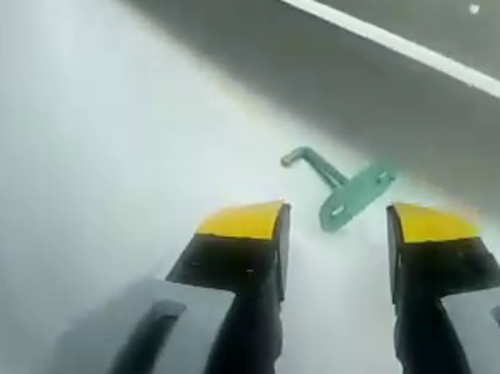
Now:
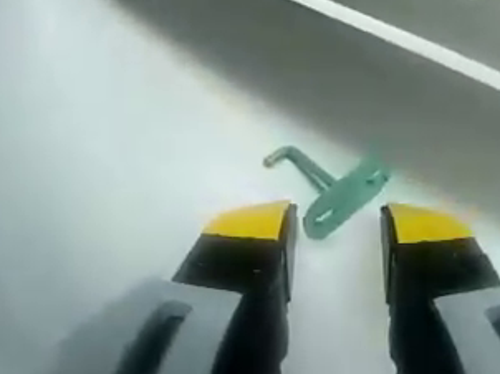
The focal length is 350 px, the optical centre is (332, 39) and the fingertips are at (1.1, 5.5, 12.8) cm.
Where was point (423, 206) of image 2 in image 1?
[428, 207]
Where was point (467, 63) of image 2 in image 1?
[470, 73]
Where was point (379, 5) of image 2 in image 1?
[388, 18]
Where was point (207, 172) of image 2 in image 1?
[219, 173]
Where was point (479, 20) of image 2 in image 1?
[481, 33]
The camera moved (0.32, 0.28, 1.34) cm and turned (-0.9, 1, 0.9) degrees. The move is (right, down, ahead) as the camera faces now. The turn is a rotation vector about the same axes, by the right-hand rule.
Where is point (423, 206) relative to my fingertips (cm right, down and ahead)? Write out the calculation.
Same point in image 1: (428, 207)
Lens distortion: too large to triangulate
Estimated depth ≈ 12.8 cm
Right of the camera ≈ 3.7 cm
Down from the camera ≈ 6.9 cm
Offset = (right, down, depth) − fingertips = (3.7, 6.9, 12.8) − (1.1, 5.5, 12.8) = (2.6, 1.4, 0.0) cm
Between the fingers? maybe
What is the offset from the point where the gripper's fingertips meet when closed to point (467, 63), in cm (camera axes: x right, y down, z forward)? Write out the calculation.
Same point in image 1: (470, 73)
Lens distortion: small
With the camera's turn undone = (470, 73) rotated by (0.9, -1, -0.9) degrees = (463, 65)
Disparity in x = 463 − 467 = -4 px, too small to triangulate
Estimated depth ≈ 19.2 cm
Right of the camera ≈ 7.8 cm
Down from the camera ≈ 1.4 cm
Offset = (right, down, depth) − fingertips = (7.8, 1.4, 19.2) − (1.1, 5.5, 12.8) = (6.7, -4.1, 6.4) cm
Between the fingers? no
